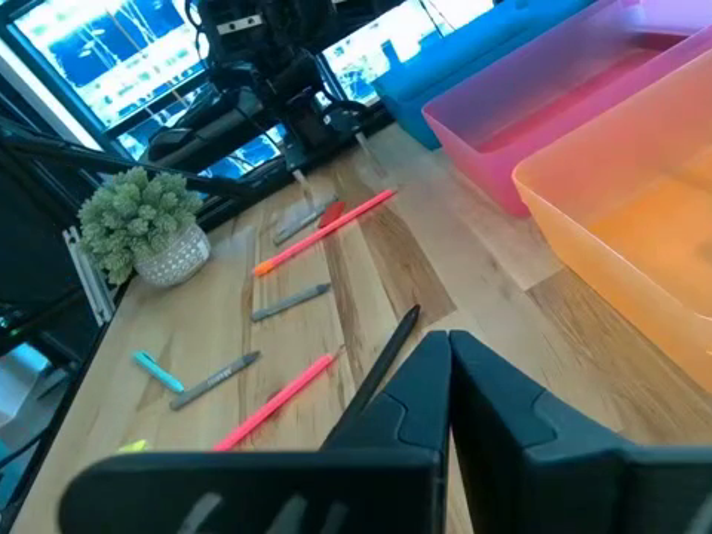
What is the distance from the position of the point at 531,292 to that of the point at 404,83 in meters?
0.469

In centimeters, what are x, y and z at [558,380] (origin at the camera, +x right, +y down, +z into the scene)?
(11.1, 6.2, 25.2)

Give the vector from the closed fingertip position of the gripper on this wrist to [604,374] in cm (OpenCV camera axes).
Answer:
(10.8, 3.8, 13.2)

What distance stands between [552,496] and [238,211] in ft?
2.465

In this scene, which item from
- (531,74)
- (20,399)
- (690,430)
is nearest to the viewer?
(690,430)

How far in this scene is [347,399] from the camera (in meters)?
0.328

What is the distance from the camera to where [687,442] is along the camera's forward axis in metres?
0.195

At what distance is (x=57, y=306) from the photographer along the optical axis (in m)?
0.817

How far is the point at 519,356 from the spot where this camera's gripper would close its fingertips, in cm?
19.0

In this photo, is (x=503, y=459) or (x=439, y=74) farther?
(x=439, y=74)

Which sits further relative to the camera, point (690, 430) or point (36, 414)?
point (36, 414)

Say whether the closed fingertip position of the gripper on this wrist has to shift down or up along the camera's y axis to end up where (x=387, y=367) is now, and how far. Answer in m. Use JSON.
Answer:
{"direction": "down", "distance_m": 0.050}

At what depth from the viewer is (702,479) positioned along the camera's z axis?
3.3cm

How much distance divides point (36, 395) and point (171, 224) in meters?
2.949

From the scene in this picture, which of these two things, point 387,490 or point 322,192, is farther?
point 322,192

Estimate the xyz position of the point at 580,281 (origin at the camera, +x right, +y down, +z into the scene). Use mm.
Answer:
(146, 9, 297)

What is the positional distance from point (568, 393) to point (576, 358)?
0.024 m

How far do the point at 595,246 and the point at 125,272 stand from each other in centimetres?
55.9

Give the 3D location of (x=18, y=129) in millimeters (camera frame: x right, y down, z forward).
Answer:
(-437, -179, 674)

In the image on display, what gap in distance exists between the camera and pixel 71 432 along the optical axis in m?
0.496

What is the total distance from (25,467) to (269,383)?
274 millimetres

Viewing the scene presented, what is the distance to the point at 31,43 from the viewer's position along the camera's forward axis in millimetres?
3365

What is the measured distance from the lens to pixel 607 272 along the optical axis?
23.2 centimetres

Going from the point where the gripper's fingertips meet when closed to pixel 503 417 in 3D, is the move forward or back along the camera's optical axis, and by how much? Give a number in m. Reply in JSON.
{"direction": "back", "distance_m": 0.043}

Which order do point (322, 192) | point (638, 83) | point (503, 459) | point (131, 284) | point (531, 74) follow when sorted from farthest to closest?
point (131, 284), point (322, 192), point (531, 74), point (638, 83), point (503, 459)

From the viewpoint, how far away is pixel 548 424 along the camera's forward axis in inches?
2.41

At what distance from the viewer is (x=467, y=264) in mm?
372
